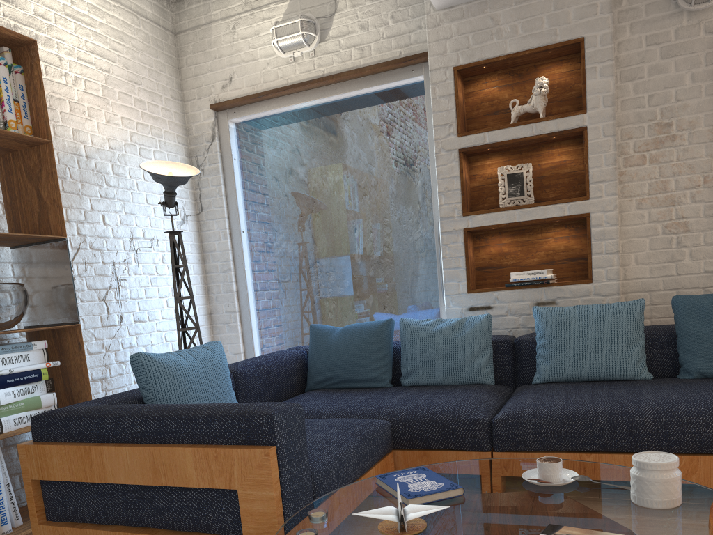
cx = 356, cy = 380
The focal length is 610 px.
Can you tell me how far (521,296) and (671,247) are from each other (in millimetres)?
817

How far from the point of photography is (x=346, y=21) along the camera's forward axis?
3731 millimetres

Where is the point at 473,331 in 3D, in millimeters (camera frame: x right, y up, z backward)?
(617, 257, -3195)

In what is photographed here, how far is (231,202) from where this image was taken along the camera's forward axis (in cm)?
428

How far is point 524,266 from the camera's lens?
11.7 feet

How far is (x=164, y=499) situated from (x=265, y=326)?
8.46 feet

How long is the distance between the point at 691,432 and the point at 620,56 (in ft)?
7.03

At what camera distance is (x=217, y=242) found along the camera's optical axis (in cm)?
434

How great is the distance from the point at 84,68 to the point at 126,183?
25.2 inches

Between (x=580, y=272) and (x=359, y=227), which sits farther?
(x=359, y=227)

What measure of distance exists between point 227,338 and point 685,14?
3330mm

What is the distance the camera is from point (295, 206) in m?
4.17

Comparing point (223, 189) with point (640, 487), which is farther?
point (223, 189)

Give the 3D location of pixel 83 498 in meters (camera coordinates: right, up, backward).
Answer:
(-0.94, -0.41, -2.10)

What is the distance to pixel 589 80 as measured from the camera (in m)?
3.14

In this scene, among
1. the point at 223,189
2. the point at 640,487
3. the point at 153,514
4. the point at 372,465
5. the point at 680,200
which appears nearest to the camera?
the point at 640,487

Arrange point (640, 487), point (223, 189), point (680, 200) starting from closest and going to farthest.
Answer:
point (640, 487) < point (680, 200) < point (223, 189)

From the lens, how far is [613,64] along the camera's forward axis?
3.09 m

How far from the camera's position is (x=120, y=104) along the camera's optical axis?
3.70 metres

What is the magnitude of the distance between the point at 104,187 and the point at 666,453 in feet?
10.9

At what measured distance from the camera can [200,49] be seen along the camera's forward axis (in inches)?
163

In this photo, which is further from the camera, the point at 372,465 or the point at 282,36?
the point at 282,36

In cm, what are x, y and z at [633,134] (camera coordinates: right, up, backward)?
(149, 132, -325)
